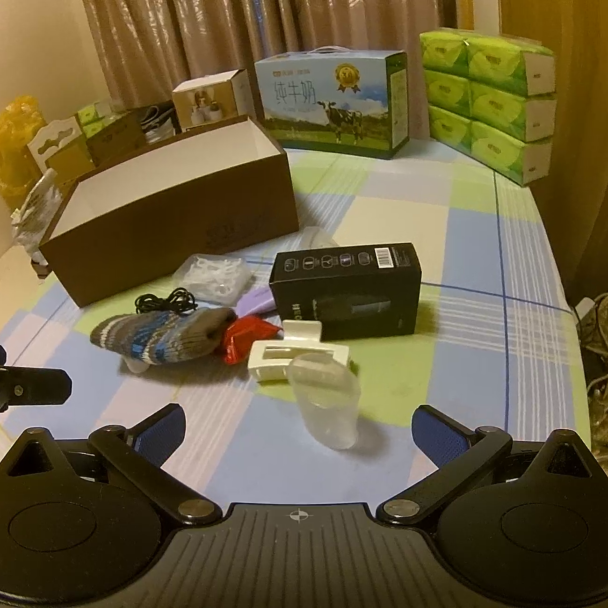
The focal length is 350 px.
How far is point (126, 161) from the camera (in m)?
0.512
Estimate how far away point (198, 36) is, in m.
1.155
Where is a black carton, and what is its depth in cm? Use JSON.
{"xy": [363, 290], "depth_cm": 28.7}
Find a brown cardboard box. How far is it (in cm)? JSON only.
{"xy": [214, 97], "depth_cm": 56.6}
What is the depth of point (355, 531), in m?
0.051
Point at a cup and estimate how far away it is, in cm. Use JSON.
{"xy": [326, 391], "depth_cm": 22.5}
